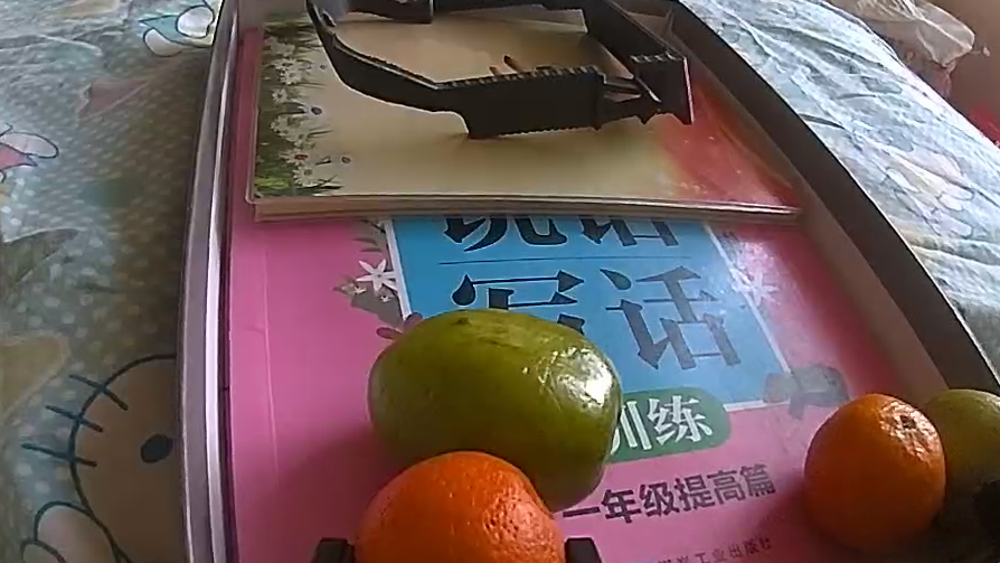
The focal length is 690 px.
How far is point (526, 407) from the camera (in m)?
0.135
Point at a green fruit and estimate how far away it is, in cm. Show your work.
Location: (520, 387)
Endpoints: (376, 362), (612, 434)
Apparent size = sqrt((612 - 376)**2 + (434 - 362)**2) = 247 px
True size ~ 5.2 cm
Distance from the camera = focal length * true size / apparent size = 690 * 5.2 / 247 = 14.5 cm
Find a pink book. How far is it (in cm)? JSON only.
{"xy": [732, 337], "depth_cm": 20.2}
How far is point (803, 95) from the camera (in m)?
0.342
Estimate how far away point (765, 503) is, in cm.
16.7
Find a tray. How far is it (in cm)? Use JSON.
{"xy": [843, 261], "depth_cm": 23.1}
